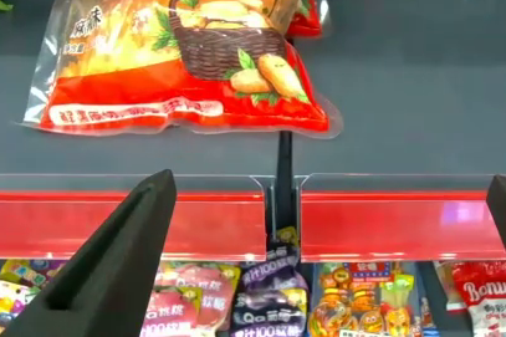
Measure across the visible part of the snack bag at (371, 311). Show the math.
True span ≈ 15.3 cm
Edge pixels: (313, 306), (421, 317)
Span in pixels = √((421 − 313)² + (317 − 306)²) = 109 px
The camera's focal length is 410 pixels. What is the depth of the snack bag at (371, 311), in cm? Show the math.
Depth = focal length × true span ÷ span in pixels = 410 × 15.3 ÷ 109 = 57.6 cm
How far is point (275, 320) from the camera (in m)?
0.570
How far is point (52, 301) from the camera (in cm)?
7.8
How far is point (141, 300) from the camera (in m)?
0.097
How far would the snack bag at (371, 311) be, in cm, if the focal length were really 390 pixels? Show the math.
Depth = focal length × true span ÷ span in pixels = 390 × 15.3 ÷ 109 = 54.7 cm
